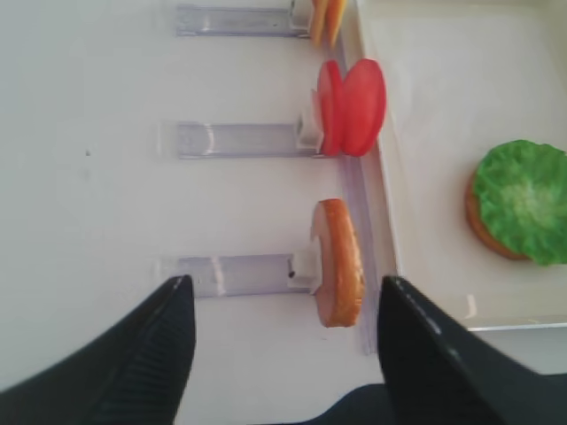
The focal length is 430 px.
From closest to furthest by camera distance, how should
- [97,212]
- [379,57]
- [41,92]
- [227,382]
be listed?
[227,382] < [97,212] < [41,92] < [379,57]

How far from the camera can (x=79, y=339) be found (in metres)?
0.34

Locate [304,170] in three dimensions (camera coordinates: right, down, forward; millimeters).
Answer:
(18, -21, 403)

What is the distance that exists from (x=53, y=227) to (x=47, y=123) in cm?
9.7

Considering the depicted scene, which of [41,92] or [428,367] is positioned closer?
[428,367]

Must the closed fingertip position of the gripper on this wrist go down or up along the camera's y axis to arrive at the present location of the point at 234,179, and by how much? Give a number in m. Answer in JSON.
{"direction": "up", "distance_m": 0.040}

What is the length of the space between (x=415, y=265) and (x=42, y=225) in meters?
0.32

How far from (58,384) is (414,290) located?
77 mm

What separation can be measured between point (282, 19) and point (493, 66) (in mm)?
229

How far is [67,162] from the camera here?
38.1 centimetres

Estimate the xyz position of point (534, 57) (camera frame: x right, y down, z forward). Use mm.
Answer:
(270, -145, 472)

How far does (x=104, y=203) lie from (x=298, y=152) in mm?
176

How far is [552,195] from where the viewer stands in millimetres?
398

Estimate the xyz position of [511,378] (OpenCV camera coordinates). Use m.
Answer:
(0.036, 0.030, 0.070)

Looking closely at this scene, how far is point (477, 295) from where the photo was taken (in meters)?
0.38

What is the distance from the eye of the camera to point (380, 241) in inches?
15.23

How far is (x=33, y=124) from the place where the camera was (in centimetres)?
38.9

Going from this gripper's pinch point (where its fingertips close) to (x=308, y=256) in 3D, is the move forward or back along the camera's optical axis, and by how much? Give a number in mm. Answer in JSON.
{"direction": "forward", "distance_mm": 210}

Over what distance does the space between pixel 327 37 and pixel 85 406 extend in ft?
1.39

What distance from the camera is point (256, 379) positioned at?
339 mm

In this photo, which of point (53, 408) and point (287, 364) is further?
point (287, 364)

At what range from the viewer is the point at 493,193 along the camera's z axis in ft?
1.28

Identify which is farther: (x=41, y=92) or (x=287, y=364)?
(x=41, y=92)

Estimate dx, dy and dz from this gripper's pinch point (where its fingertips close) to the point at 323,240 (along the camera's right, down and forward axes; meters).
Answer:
(0.027, 0.005, 0.183)

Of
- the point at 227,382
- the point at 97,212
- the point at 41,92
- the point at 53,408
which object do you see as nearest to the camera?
the point at 53,408

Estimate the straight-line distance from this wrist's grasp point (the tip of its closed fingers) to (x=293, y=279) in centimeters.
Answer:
22.2

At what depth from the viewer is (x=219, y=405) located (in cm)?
33.0
